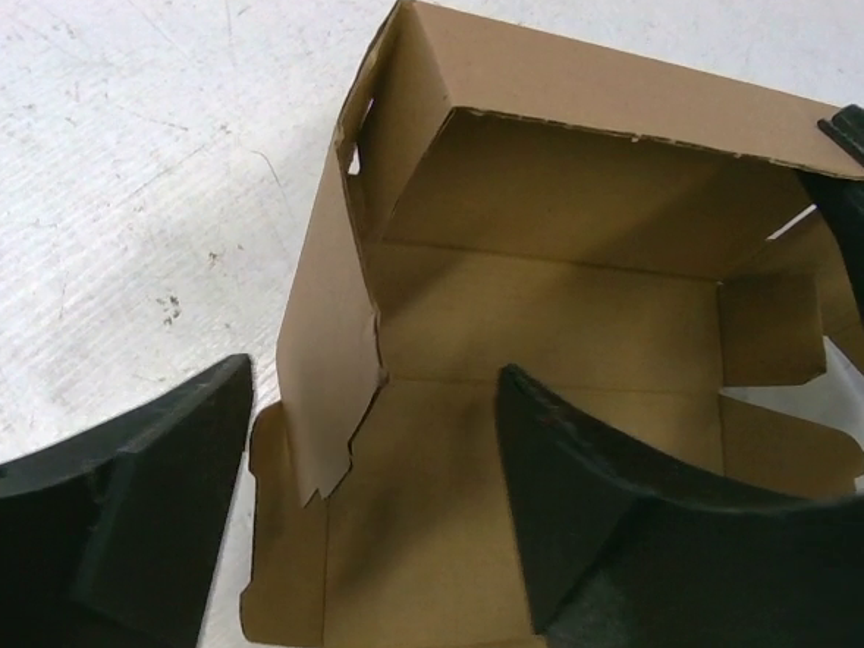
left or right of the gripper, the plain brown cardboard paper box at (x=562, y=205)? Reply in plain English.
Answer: Going by the photo, right.
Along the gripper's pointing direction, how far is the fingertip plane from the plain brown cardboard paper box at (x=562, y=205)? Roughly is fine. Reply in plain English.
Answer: About 7 centimetres along the axis.
